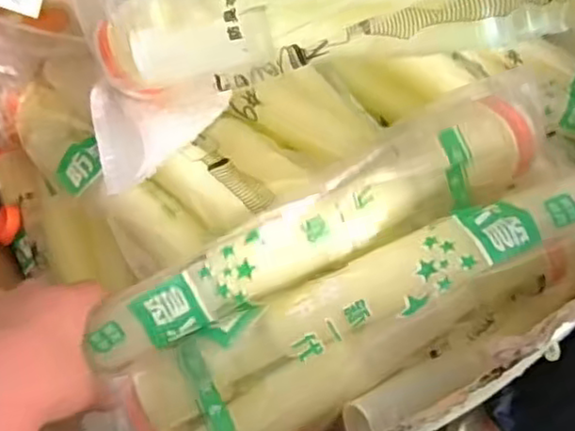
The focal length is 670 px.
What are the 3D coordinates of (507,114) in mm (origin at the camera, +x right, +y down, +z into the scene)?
(159, -73, 479)

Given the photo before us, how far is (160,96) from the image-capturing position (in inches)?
19.14

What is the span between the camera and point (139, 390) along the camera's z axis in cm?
42.5

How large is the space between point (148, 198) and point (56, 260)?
0.447 feet

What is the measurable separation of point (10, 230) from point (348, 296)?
350 millimetres

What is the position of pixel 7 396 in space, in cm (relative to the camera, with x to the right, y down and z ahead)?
(-11.7, 7.6, 28.1)

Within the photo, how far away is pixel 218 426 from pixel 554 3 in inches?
12.08

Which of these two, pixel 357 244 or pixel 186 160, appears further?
pixel 186 160

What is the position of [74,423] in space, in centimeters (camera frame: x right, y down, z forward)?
(-11.5, 11.2, 36.2)

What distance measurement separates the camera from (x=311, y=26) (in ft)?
1.289

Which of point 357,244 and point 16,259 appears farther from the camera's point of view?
point 16,259

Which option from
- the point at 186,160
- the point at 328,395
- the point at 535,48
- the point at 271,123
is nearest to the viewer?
the point at 328,395

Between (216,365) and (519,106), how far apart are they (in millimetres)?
278

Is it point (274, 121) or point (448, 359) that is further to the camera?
point (274, 121)

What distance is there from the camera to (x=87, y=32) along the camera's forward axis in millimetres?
466

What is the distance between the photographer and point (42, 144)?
54.3 centimetres

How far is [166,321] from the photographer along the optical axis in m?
0.412

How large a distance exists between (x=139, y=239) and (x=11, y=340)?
0.637 ft

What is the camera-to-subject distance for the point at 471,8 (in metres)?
0.360

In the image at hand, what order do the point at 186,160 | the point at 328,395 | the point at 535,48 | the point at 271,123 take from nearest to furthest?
the point at 328,395 → the point at 186,160 → the point at 271,123 → the point at 535,48

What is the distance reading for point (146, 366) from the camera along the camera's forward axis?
1.417ft

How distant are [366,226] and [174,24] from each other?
180 millimetres

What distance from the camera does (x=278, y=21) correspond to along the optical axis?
1.311 feet
